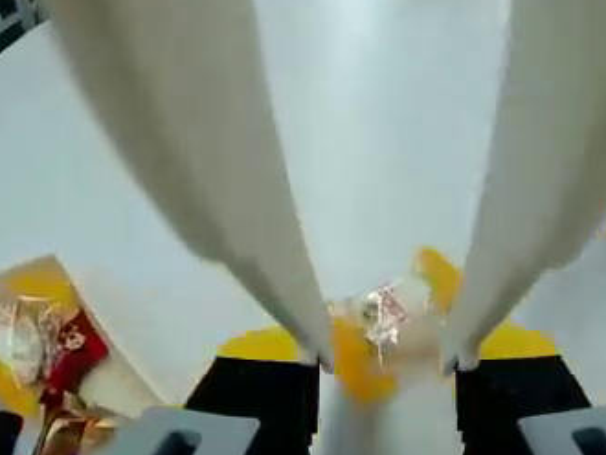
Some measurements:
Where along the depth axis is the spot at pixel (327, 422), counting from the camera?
From the viewpoint of this photo, the spot at pixel (327, 422) is 0.141 metres away.
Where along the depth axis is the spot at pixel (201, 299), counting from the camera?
From the viewpoint of this photo, the spot at pixel (201, 299) is 0.188 metres away.
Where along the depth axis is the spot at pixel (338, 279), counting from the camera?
From the viewpoint of this photo, the spot at pixel (338, 279) is 0.185 metres away.
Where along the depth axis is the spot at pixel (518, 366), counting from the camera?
From the viewpoint of this photo, the spot at pixel (518, 366) is 0.076 metres away.
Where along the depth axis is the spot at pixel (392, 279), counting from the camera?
From the viewpoint of this photo, the spot at pixel (392, 279) is 0.180 metres away.
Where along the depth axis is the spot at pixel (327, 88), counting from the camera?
From the viewpoint of this photo, the spot at pixel (327, 88) is 0.307 metres away.
